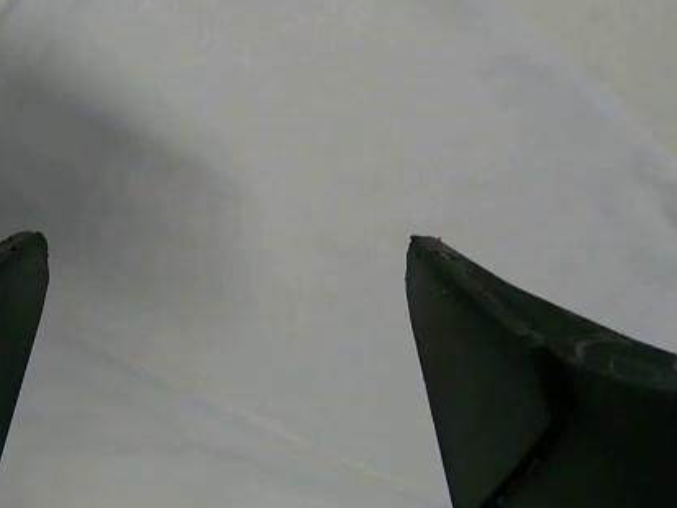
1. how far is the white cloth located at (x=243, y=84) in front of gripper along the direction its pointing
11.2cm.
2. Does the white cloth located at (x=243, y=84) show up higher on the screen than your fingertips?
Yes.
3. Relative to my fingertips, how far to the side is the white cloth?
Right: 0.3cm.
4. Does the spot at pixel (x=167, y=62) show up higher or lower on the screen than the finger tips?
Higher.
